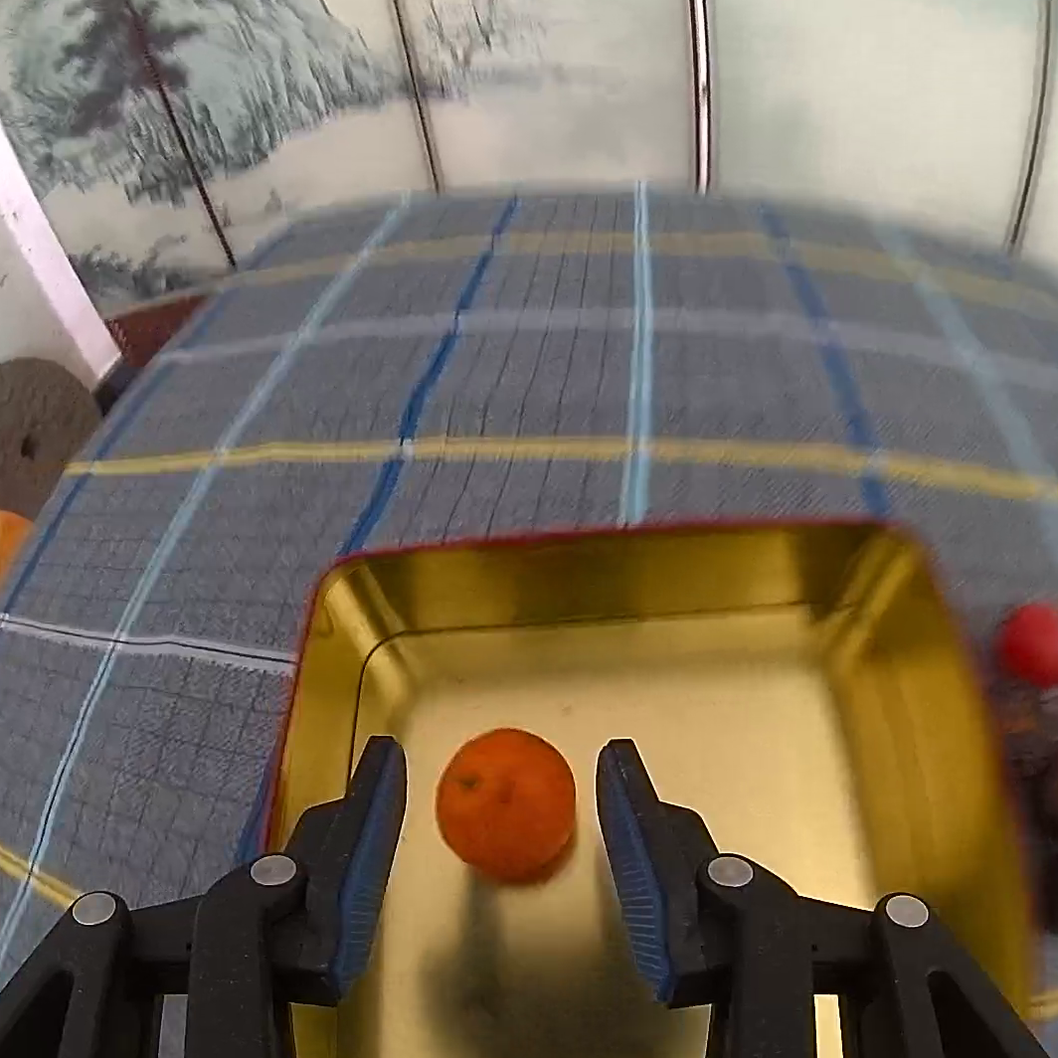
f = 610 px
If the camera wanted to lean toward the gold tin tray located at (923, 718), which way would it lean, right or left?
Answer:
right
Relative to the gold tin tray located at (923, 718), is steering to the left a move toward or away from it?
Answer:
away from
